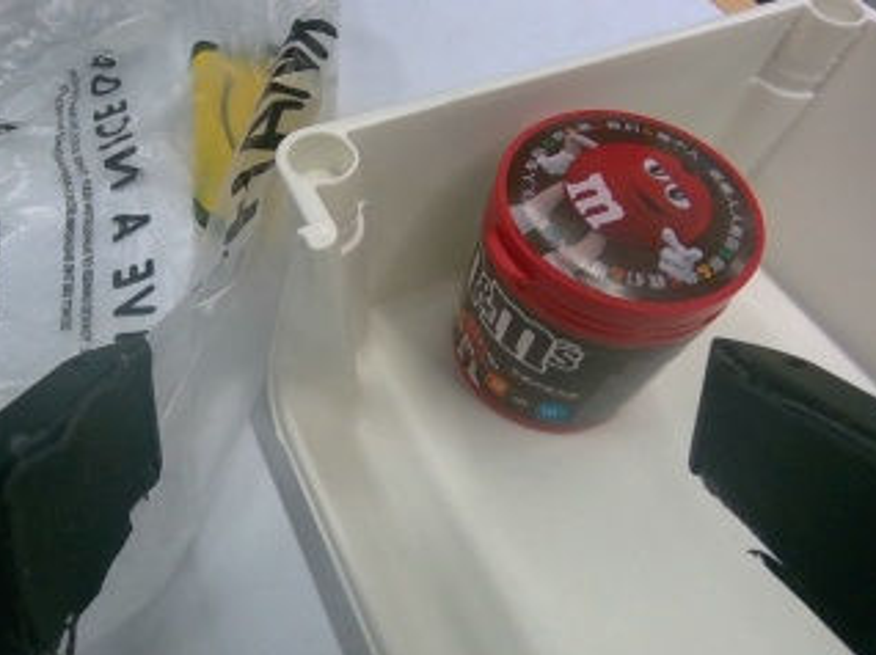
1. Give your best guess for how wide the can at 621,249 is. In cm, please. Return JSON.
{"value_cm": 6.1}
